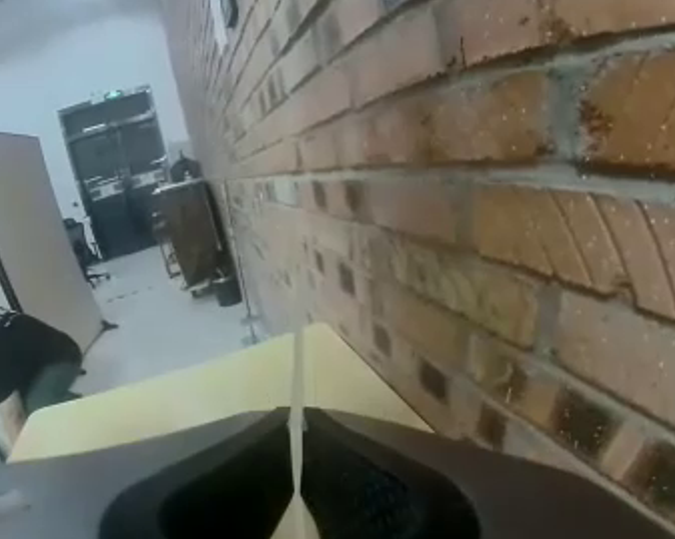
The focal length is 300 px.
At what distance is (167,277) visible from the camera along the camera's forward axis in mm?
3392

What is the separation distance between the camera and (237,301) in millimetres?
2467

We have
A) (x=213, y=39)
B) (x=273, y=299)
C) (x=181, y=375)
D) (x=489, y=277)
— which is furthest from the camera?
(x=273, y=299)

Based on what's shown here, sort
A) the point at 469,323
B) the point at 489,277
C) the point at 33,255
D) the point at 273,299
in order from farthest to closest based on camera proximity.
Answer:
the point at 33,255, the point at 273,299, the point at 469,323, the point at 489,277

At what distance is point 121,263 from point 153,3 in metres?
4.595

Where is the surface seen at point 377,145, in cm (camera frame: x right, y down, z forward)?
(3.9, -11.6, 27.1)

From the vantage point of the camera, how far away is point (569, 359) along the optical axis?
0.528ft

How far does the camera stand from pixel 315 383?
43.7 centimetres

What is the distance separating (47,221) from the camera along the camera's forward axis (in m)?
1.712

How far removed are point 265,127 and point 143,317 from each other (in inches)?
103.67

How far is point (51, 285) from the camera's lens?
163.5cm

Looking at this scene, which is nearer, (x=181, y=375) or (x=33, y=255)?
(x=181, y=375)

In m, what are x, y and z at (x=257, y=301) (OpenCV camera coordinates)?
(-0.425, 0.173, 1.564)

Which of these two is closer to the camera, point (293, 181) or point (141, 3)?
point (293, 181)

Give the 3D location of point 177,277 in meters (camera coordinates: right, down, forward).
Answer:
(-1.935, 0.106, 3.348)

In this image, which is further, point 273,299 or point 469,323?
point 273,299

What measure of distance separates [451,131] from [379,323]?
0.252m

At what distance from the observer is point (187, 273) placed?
2.480m

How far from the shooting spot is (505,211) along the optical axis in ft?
0.580

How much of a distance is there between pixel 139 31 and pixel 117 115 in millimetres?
1526

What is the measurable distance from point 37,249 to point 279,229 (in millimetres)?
2151

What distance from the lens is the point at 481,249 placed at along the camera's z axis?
205mm

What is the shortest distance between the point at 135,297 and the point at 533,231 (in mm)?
3618
